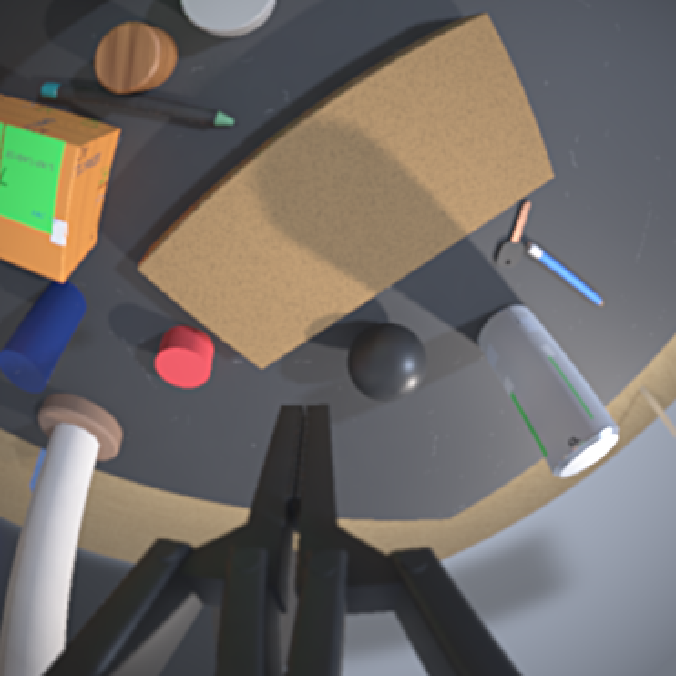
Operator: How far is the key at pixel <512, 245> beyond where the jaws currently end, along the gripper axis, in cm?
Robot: Looks like 14.2 centimetres.
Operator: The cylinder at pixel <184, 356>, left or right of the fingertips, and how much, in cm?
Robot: 9.0 centimetres to the left, roughly.
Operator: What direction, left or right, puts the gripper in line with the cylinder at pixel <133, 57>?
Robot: Left, no doubt.
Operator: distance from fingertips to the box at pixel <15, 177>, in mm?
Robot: About 168 millimetres.
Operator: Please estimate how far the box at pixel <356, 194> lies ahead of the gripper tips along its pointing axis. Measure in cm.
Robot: About 9.3 centimetres, forward only.
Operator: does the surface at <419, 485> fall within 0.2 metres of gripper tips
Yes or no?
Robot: no
